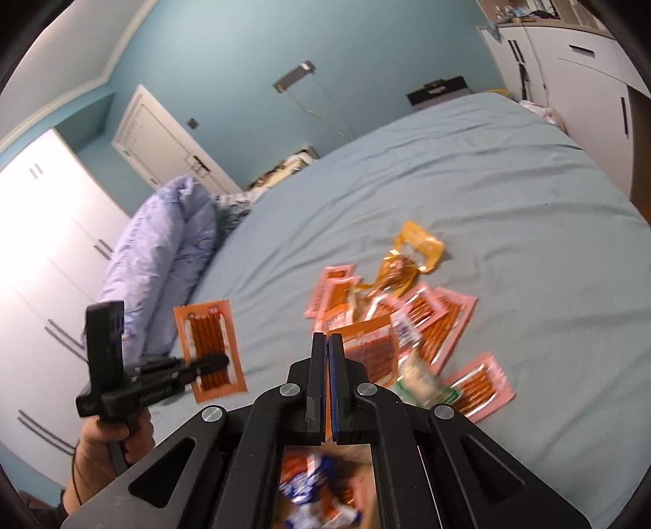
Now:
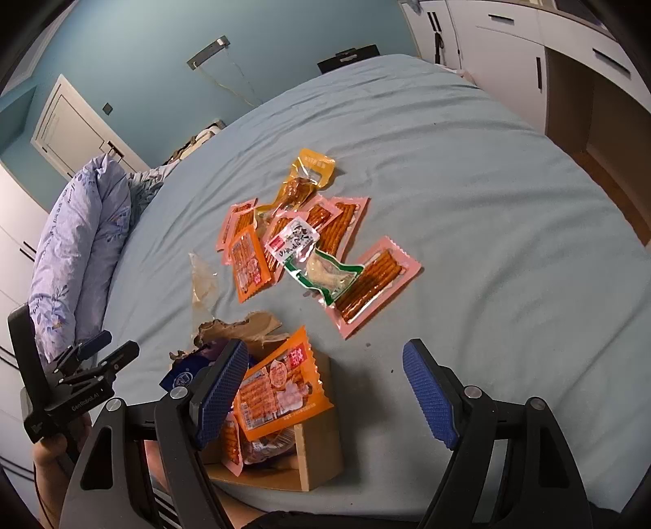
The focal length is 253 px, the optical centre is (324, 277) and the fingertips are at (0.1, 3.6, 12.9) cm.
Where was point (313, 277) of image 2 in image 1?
[408, 383]
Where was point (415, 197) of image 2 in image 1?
[523, 308]
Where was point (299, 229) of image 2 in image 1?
[400, 326]
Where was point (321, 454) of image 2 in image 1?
out of view
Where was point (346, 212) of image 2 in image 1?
[450, 313]
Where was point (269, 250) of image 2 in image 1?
[365, 339]
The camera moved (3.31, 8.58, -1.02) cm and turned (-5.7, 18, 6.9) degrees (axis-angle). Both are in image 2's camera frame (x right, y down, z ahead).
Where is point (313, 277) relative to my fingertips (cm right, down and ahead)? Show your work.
Match in image 1: (408, 383)
Lens distortion: too large to triangulate
Depth ≈ 29.5 cm
Right of the camera = (x − centre x) × depth / focal length = (313 − 324) × 29.5 / 253 = -1.3 cm
Down from the camera = (y − centre y) × depth / focal length = (277 − 277) × 29.5 / 253 = 0.0 cm
From the fingertips = (right, down, depth) − fingertips = (-1.3, 0.0, 29.5) − (0.1, 3.6, 12.9) = (-1.4, -3.6, 16.6) cm
Would closing now pinch that exact spot? no
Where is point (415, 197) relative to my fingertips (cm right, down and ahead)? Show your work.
Match in image 1: (523, 308)
Lens distortion: too large to triangulate
Depth ≈ 28.9 cm
Right of the camera ≈ 11.2 cm
Down from the camera ≈ -10.0 cm
From the fingertips = (right, down, depth) − fingertips = (11.2, -10.0, 28.9) − (0.1, 3.6, 12.9) = (11.1, -13.6, 16.0) cm
Would closing now pinch that exact spot? no
